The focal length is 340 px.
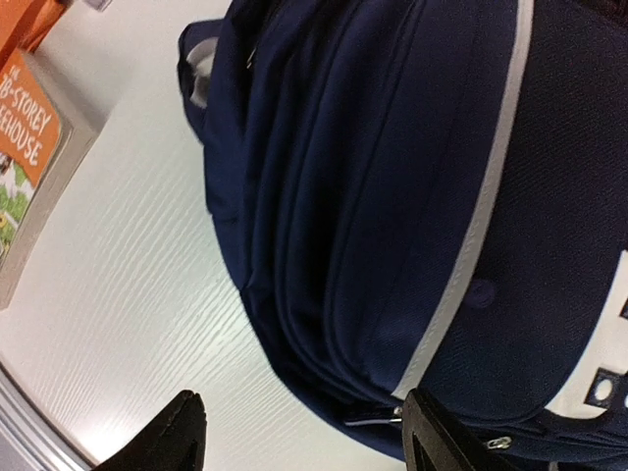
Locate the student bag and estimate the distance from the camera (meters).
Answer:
(392,196), 0.134 meters

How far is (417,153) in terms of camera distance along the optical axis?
5.17 inches

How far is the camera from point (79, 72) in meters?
0.201

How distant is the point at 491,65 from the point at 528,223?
73 mm

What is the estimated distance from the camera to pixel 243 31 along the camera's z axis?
149mm

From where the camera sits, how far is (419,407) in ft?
0.277

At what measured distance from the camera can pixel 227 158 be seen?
161 mm

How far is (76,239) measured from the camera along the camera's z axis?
0.214m

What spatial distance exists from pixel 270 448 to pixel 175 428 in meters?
0.194

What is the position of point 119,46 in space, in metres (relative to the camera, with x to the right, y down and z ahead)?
(-0.139, -0.141, 0.197)

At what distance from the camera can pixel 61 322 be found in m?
0.224

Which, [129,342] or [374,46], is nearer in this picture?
[374,46]

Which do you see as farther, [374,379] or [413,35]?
[374,379]

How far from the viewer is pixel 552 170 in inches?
4.93

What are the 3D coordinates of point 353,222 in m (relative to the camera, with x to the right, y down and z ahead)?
(0.019, -0.006, 0.138)

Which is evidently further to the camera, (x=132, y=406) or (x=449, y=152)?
(x=132, y=406)

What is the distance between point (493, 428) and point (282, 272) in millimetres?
146

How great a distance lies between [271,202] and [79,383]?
0.245 m
